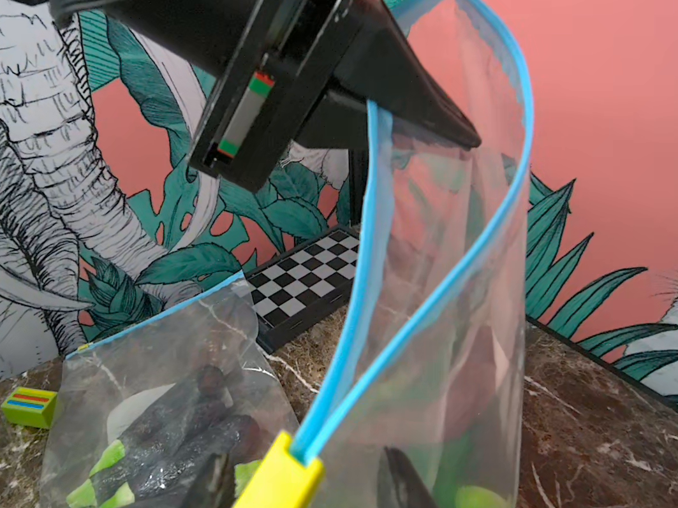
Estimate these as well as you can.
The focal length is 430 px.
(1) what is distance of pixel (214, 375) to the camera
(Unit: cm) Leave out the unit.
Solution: 50.4
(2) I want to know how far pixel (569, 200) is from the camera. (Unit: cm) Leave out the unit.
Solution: 55.1
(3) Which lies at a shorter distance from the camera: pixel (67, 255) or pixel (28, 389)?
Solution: pixel (28, 389)
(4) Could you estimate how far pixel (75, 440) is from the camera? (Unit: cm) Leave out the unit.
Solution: 45.6
